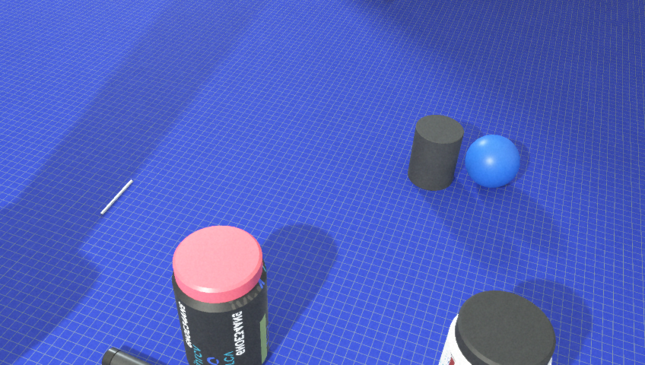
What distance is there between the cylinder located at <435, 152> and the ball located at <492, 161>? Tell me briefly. Estimated: 6.0 cm.
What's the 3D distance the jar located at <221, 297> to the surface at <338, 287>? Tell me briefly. Just about 16.9 cm.
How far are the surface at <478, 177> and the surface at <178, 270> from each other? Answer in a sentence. My estimate is 35.2 cm.
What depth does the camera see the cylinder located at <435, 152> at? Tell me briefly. Estimated at 62.1 cm.
